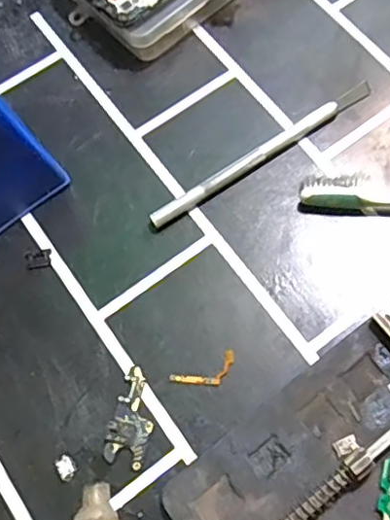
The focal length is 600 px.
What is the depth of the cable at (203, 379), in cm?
27.6
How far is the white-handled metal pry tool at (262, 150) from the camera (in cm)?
31.8
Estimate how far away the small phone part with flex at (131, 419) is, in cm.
26.9
